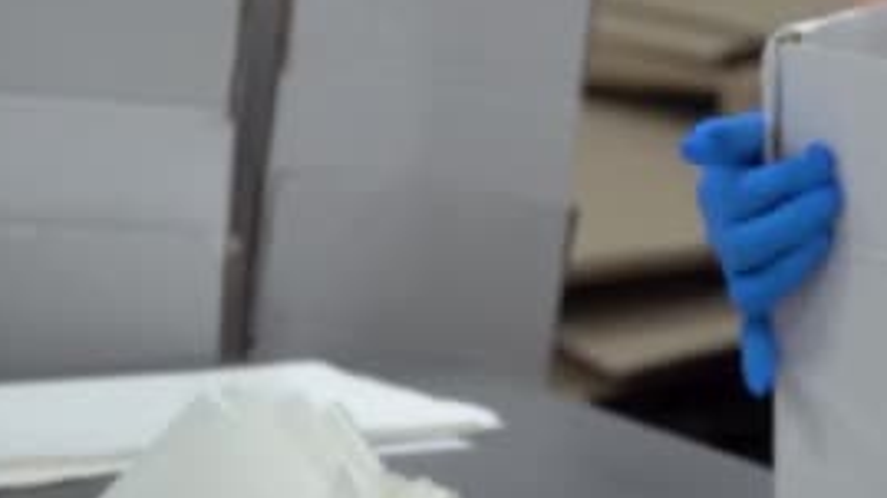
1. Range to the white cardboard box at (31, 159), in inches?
about 85.2 inches
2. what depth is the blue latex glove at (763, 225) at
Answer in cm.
about 177.9 centimetres
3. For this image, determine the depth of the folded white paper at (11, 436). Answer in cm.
about 202.2 centimetres
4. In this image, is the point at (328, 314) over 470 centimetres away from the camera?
no
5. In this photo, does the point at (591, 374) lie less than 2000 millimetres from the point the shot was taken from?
no
